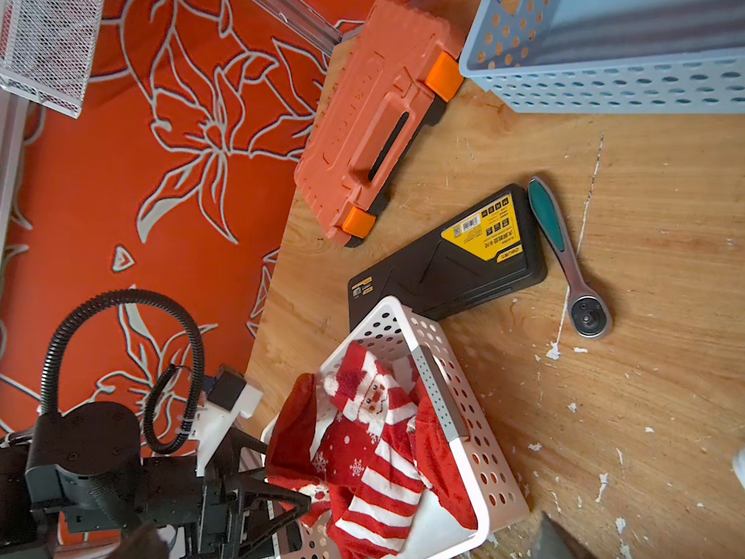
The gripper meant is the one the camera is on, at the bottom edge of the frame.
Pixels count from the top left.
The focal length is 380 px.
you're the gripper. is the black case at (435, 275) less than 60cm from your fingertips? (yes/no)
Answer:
Yes
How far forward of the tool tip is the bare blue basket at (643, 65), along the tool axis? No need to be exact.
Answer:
22cm
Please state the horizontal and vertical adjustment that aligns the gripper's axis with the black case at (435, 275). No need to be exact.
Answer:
9cm right, then 5cm down
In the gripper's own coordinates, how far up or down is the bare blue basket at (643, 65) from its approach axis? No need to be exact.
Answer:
12cm up
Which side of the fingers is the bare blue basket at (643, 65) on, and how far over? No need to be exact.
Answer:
18cm right
